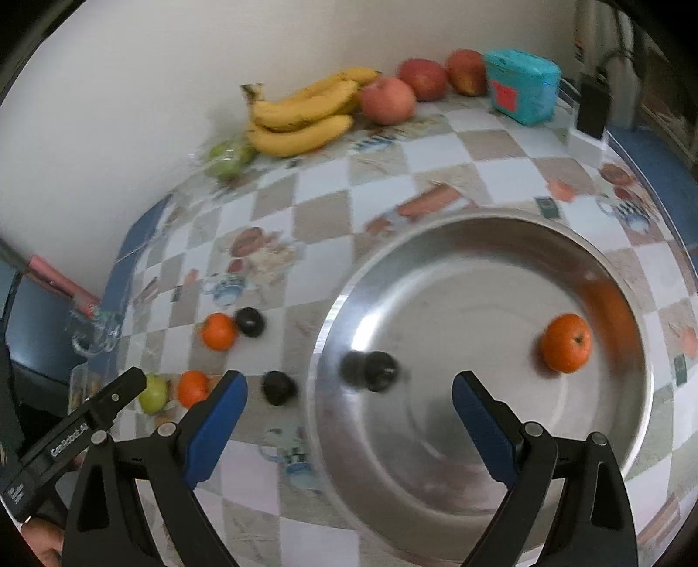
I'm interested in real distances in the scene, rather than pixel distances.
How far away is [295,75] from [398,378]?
47.6cm

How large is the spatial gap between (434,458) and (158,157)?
0.72 metres

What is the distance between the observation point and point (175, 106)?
344 mm

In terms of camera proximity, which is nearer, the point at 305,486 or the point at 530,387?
the point at 530,387

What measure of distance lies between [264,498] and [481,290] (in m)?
0.24

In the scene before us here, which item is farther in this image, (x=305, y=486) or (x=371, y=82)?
(x=371, y=82)

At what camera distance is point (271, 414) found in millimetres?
200

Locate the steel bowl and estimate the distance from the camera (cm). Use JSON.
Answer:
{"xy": [436, 502], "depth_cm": 13.1}

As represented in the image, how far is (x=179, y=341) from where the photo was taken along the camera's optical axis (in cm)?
28.1

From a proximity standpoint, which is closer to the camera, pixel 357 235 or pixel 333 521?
pixel 333 521

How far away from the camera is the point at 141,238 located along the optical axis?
0.50 meters

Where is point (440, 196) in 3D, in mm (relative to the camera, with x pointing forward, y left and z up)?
(223, -86, 95)

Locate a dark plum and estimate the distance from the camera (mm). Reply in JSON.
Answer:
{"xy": [375, 371], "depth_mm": 167}

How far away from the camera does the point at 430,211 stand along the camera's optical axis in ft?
0.72

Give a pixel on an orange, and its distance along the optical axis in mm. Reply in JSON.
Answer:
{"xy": [566, 343], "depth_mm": 117}

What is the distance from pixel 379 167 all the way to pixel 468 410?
0.26 m

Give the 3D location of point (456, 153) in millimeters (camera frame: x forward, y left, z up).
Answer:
(237, -116, 156)

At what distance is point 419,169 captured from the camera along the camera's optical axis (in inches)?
9.65

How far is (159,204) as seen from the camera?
1.771 feet

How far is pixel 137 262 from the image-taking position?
44.9 centimetres
